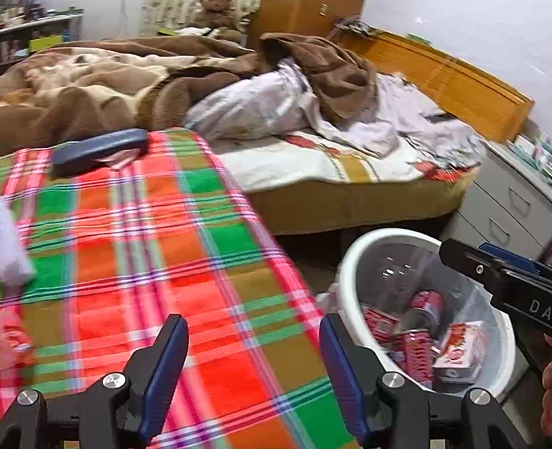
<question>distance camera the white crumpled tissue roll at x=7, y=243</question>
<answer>About 19 cm from the camera.</answer>
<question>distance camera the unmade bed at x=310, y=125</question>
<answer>About 90 cm from the camera.</answer>
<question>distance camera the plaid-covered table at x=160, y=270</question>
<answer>About 26 cm from the camera.</answer>
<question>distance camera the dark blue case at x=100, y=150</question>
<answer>About 35 cm from the camera.</answer>
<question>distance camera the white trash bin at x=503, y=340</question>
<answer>About 27 cm from the camera.</answer>
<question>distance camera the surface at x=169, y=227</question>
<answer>About 30 cm from the camera.</answer>
